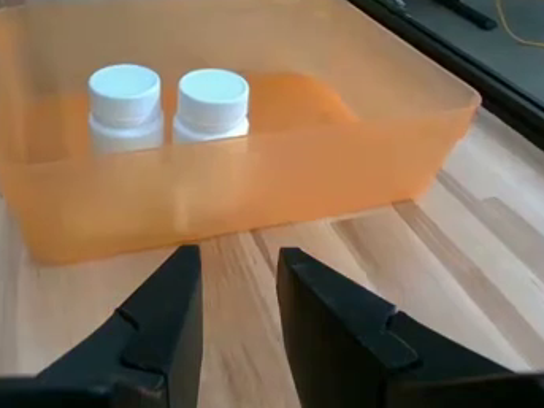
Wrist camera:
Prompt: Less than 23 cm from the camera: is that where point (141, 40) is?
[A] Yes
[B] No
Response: B

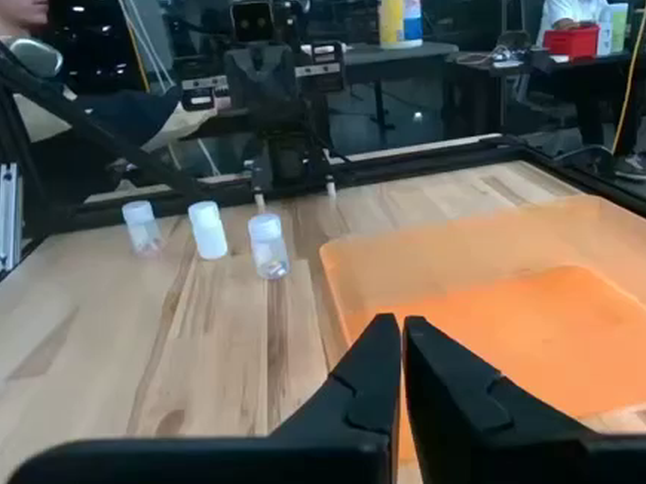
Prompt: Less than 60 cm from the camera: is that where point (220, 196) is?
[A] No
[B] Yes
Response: A

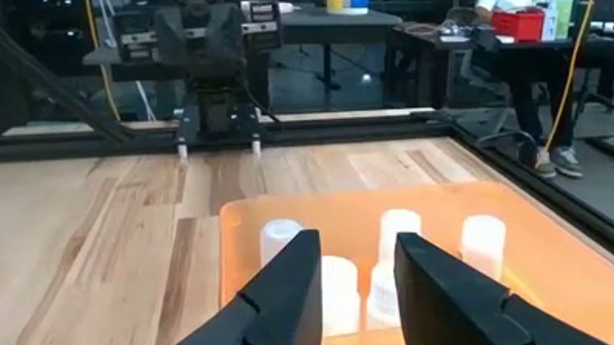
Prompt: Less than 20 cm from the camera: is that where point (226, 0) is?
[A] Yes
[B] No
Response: B

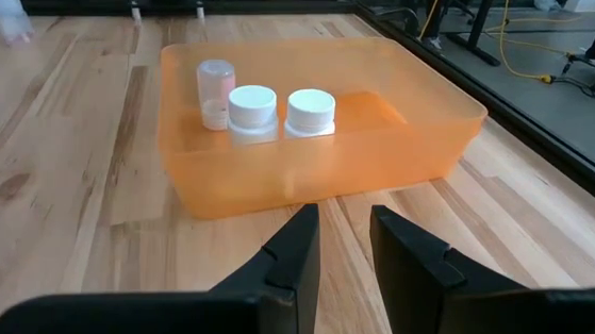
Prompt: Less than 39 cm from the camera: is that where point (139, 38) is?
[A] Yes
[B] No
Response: B

